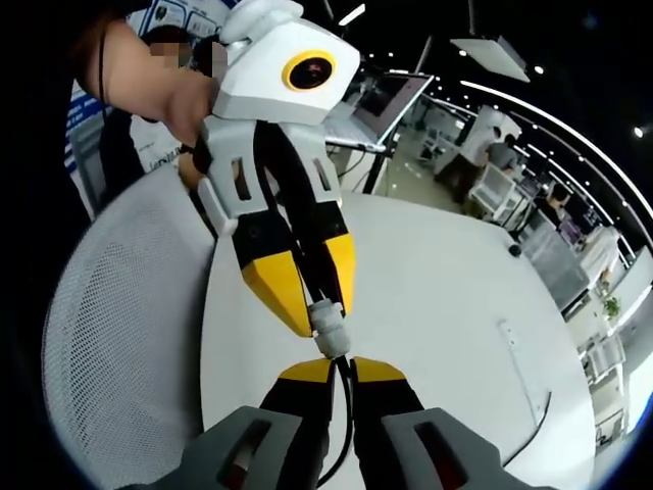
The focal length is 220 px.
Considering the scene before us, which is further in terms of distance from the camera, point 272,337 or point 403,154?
point 403,154

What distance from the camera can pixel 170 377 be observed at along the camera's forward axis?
0.17 metres

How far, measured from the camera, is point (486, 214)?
222.5 centimetres

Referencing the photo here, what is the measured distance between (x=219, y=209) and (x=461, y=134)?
507.6 cm

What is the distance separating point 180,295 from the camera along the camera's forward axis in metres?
0.24

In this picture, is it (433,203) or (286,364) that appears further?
(433,203)

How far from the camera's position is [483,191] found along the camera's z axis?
2.08 meters

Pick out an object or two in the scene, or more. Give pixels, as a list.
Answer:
- cable (348, 404)

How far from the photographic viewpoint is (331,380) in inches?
3.16

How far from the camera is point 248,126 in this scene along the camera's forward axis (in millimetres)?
96

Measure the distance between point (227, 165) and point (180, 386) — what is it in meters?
0.26

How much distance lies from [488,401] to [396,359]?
8.32 inches

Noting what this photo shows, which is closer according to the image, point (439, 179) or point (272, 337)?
point (272, 337)

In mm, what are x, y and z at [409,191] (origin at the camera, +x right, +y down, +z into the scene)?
(973, -818, 2636)

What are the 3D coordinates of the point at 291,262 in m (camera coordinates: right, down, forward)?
(-0.021, 0.004, 0.103)

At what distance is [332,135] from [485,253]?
1.935 feet

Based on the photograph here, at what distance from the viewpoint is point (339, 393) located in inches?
8.82

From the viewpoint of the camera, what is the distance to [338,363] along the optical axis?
0.11 metres
